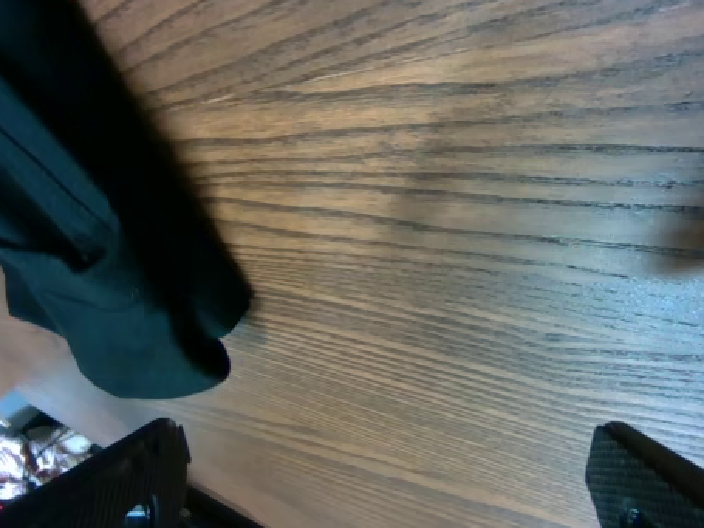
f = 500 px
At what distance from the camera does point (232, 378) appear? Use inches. Approximately 10.8 in.
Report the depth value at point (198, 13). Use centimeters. Approximately 13.3 cm.
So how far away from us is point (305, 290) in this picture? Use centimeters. Approximately 18.2 cm.
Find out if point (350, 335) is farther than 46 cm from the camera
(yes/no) No.
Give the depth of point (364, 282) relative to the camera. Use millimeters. Approximately 159 mm.
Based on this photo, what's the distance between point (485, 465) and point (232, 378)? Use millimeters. Approximately 145 mm.
